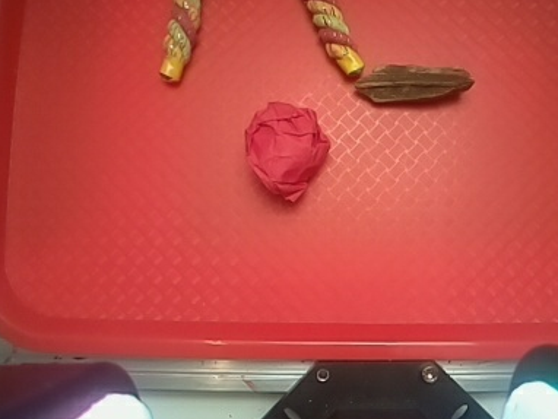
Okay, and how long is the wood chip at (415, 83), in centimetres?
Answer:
7.2 cm
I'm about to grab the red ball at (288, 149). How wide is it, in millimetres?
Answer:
47 mm
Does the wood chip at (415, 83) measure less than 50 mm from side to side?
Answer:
Yes
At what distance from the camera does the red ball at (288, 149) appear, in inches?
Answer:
10.3 in
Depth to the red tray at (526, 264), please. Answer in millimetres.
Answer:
290 mm
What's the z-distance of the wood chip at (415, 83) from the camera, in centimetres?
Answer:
28.6 cm
